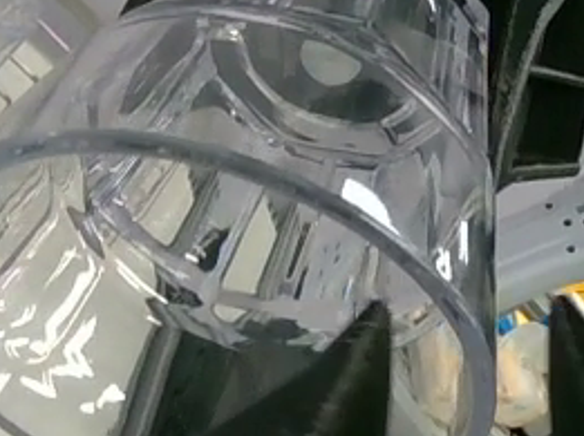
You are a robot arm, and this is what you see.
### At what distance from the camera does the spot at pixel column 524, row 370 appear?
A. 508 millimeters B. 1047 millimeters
B

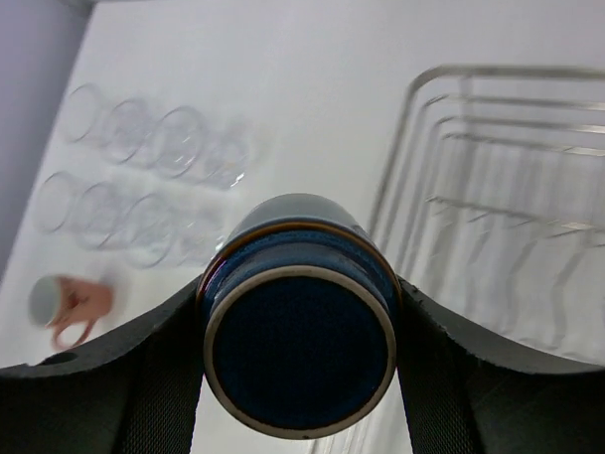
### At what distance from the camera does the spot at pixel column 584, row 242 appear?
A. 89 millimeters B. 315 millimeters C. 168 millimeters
B

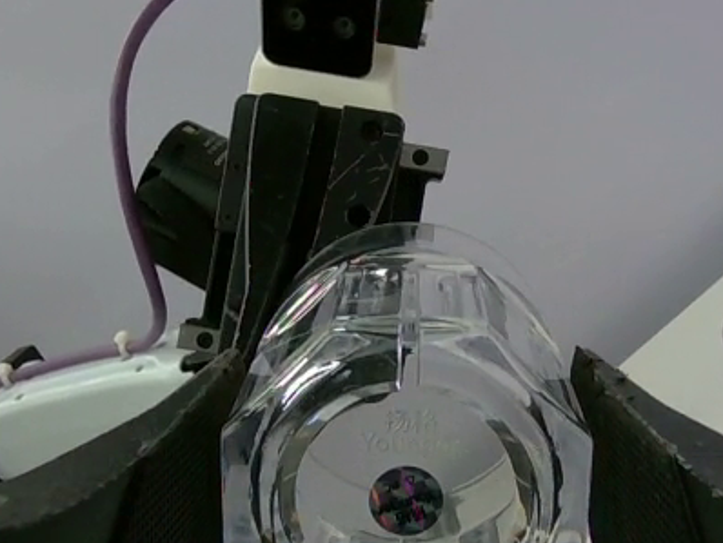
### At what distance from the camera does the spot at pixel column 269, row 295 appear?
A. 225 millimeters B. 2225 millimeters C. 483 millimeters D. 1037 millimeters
A

